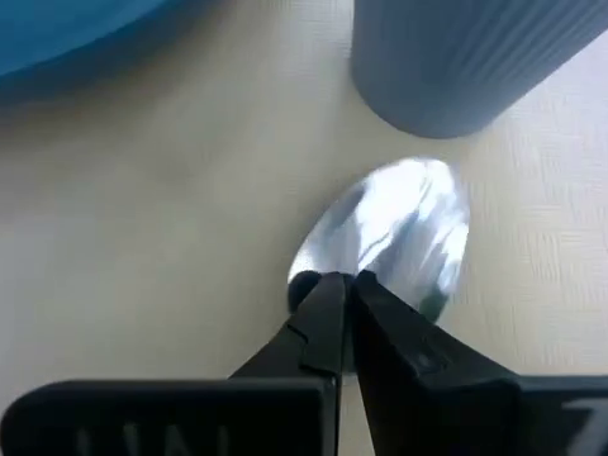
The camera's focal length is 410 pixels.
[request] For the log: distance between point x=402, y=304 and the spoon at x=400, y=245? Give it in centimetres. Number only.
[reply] 2.9
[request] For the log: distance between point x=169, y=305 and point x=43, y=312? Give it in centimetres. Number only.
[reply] 3.4
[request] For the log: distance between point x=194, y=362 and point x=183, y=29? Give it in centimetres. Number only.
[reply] 11.3
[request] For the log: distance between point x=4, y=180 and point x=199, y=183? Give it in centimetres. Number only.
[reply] 5.9
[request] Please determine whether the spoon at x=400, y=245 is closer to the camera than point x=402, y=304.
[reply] No
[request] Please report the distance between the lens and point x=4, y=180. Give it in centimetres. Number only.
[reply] 12.6
